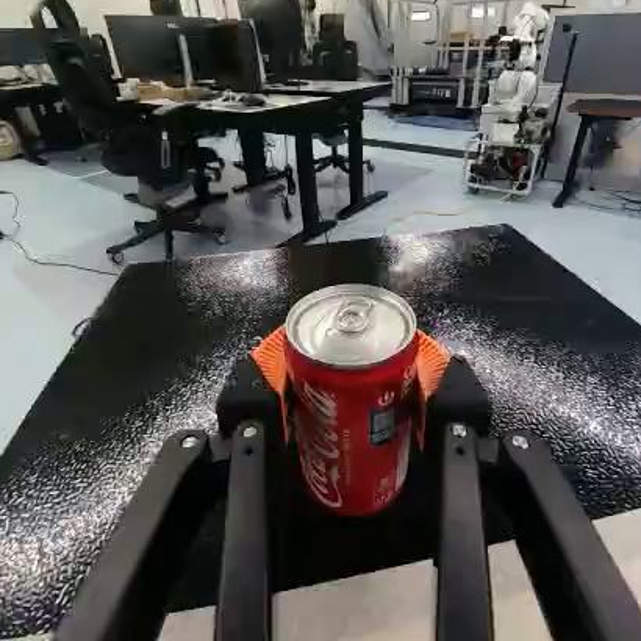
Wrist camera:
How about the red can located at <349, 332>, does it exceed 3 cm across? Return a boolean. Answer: True
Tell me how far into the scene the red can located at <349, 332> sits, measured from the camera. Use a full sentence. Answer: The estimated depth of the red can located at <349, 332> from the camera is 15.4 cm.
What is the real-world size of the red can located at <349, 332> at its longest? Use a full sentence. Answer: In the real world, the longest dimension of the red can located at <349, 332> is about 11.4 cm.
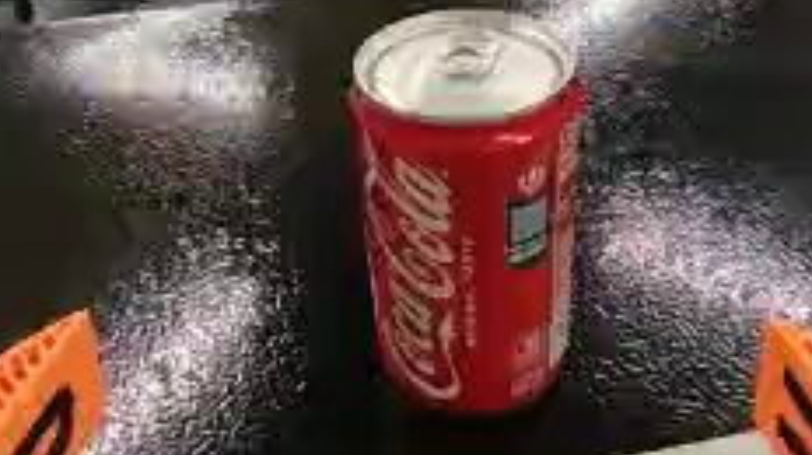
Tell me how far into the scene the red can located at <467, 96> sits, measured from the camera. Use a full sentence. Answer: The estimated depth of the red can located at <467, 96> from the camera is 19.5 cm.
